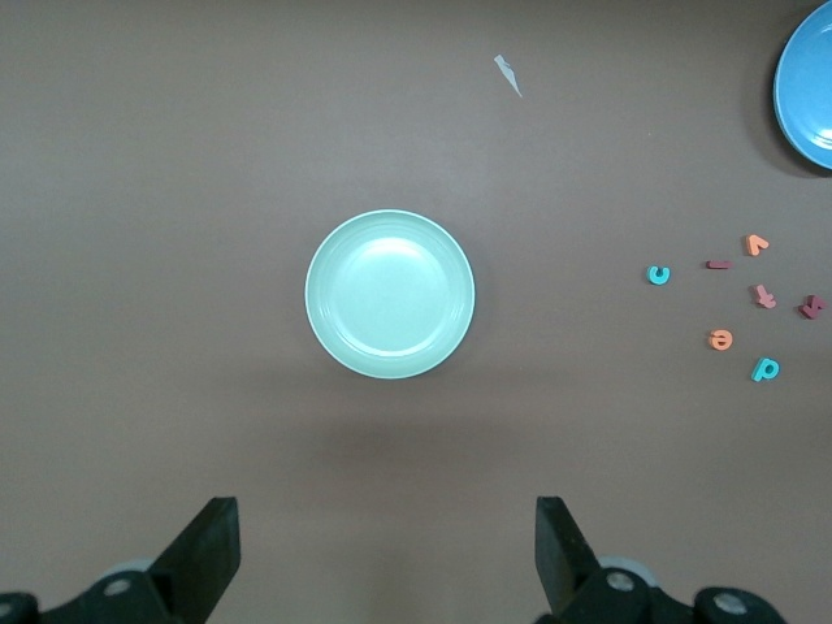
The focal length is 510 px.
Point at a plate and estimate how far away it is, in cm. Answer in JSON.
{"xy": [388, 278], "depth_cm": 60.7}
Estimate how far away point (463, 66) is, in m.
0.582
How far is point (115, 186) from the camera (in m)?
0.592
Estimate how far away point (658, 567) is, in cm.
66.4
